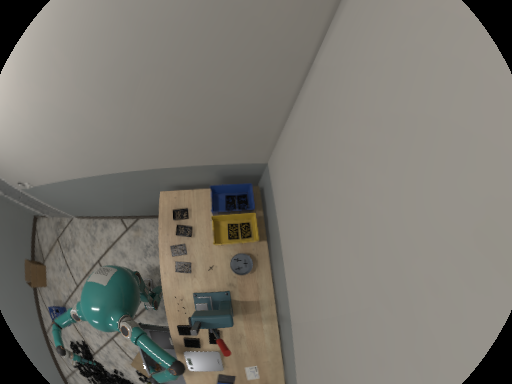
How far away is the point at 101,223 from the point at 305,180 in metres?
2.425

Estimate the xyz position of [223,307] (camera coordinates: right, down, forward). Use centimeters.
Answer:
(-15.4, 54.6, 66.4)

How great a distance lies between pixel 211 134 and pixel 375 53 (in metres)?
0.613

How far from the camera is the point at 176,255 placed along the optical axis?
0.844m

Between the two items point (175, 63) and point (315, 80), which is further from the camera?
point (315, 80)

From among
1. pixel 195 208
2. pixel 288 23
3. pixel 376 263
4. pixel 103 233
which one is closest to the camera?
pixel 376 263

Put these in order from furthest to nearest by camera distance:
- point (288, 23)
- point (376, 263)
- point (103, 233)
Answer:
1. point (103, 233)
2. point (288, 23)
3. point (376, 263)

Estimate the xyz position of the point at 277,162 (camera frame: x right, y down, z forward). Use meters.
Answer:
(0.100, -0.137, 0.774)

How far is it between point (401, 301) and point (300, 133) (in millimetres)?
530

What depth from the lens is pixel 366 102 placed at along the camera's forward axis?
9.45 inches

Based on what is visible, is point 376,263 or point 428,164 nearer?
point 428,164

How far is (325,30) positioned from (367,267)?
0.569 meters

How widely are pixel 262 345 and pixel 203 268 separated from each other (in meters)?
0.607

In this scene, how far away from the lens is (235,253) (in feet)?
3.009

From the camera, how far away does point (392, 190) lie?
0.701 feet

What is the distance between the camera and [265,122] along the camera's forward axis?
0.622 m

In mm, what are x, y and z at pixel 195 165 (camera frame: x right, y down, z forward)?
(-319, -140, 849)

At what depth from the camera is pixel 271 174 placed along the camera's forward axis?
879mm

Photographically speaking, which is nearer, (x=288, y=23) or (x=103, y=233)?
(x=288, y=23)

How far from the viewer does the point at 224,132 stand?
64.7cm

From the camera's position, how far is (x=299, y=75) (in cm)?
42.3

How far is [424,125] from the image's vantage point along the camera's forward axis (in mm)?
138

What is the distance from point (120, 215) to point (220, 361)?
1785 millimetres
